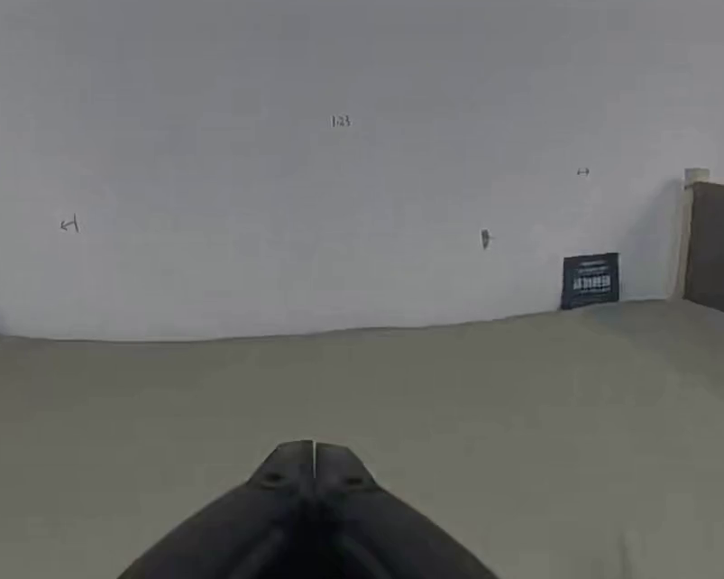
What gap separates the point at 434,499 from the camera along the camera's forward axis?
1.972 feet

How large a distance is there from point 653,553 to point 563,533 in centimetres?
10.9

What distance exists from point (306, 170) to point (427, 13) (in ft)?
1.50

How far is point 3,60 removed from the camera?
0.90 metres

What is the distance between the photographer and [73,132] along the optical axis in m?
0.98

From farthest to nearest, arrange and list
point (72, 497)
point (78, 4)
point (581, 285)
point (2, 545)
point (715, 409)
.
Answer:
point (581, 285) > point (78, 4) > point (715, 409) > point (72, 497) > point (2, 545)

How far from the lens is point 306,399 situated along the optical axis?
0.85 m

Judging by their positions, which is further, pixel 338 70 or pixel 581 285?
pixel 581 285

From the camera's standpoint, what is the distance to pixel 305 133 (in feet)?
3.51

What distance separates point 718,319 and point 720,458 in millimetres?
562

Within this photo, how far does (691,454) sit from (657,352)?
1.181ft

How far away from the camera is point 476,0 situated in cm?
103.8

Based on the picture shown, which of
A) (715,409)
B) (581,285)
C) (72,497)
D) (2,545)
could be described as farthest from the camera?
(581,285)

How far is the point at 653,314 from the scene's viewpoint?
1.13 metres

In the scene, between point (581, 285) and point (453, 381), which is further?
point (581, 285)

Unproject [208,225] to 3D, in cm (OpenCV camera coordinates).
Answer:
(-34.0, -14.1, 109.6)

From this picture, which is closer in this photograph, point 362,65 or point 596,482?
point 596,482

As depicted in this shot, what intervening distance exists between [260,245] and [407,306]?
0.38 metres

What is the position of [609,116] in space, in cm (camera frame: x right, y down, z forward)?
(64.2, -42.5, 116.9)

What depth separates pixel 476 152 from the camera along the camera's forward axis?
3.751ft

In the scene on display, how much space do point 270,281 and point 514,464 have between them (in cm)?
69.6

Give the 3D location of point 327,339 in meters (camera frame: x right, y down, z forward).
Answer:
(-0.073, 0.109, 1.108)

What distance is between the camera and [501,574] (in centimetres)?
47.3
